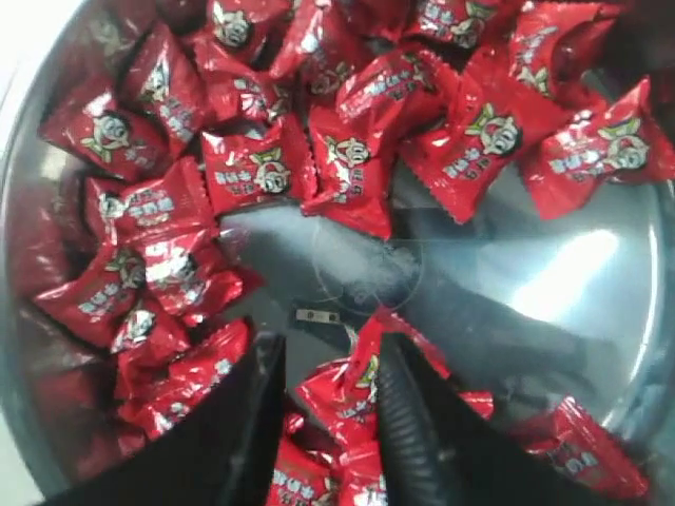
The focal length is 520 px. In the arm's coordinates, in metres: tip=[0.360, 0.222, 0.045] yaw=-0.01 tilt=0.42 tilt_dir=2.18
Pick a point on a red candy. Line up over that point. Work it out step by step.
Red candy: at (124, 215)
Spot straight below the gripper: (365, 331)
Gap right in the picture ≈ -0.083 m
Gap up in the picture ≈ 0.035 m
Picture right, in the arm's axes = (cos(yaw), sin(yaw)) = (cos(-0.01), sin(-0.01)) = (1.000, -0.010)
Picture up, in the arm's axes = (-sin(yaw), cos(yaw)) = (0.010, 1.000)
Move = gap right × picture right + gap up × picture up = -0.083 × (1.000, -0.010) + 0.035 × (0.010, 1.000) = (-0.083, 0.036) m
Target = tip + move = (0.360, 0.222) + (-0.083, 0.036) = (0.277, 0.258) m
Distance to move = √((-0.083)² + 0.036²) = 0.090 m
Lined up already (within 0.02 m)? 0.090 ≥ 0.02, so no
